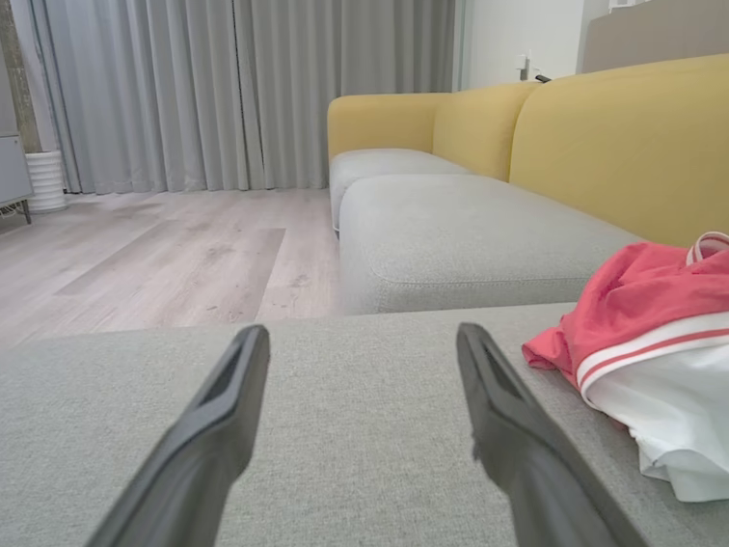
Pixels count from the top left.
**Question:** Along the viewing direction, how far away is the point at [289, 339]?
**Answer:** Depth: 43 cm.

**Question:** the point at [322, 8] further from lens than the point at [46, 352]
**Answer:** Yes

**Question:** Report the depth value at the point at [515, 160].
**Answer:** The point at [515, 160] sits about 168 cm away.

